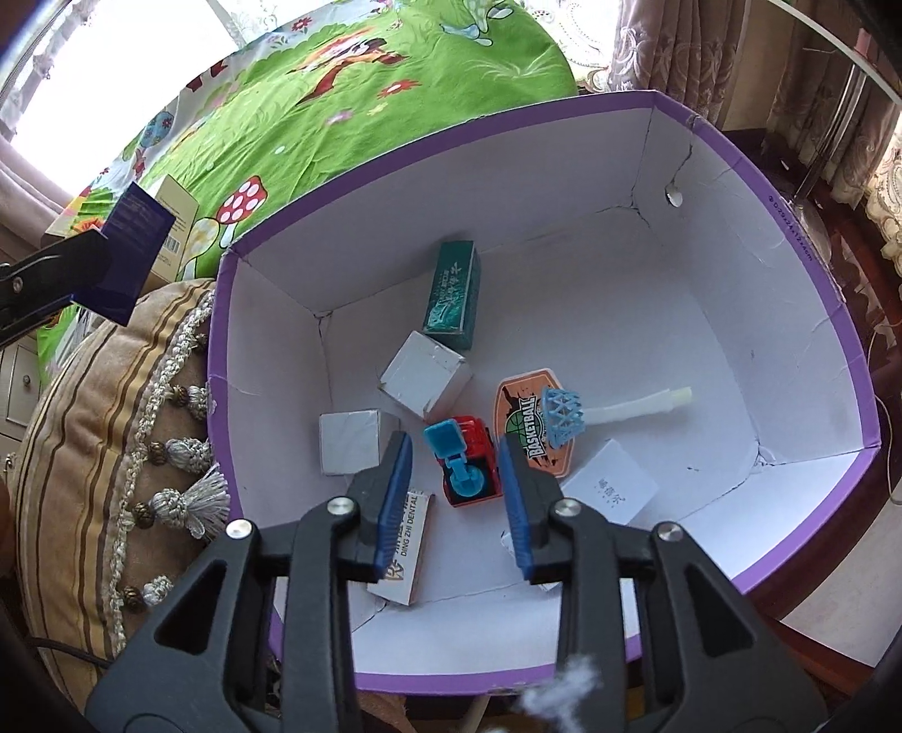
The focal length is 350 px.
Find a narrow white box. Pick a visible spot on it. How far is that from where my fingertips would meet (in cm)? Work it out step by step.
Where the fingertips would meet: at (459, 445), depth ≈ 12.9 cm
Narrow white box: at (427, 375), depth ≈ 20.1 cm
Ahead = object depth - fingertip depth = 20.1 - 12.9 = 7.2 cm
Right of the fingertips ≈ -1.8 cm
Down from the fingertips ≈ -2.2 cm
Distance = √(ahead² + right² + down²) = √(7.2² + (-1.8)² + (-2.2)²) = 7.7 cm
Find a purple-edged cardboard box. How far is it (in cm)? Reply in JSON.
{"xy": [612, 286], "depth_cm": 23.0}
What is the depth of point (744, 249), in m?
0.146
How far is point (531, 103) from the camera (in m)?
0.170
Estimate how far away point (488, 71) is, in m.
0.184
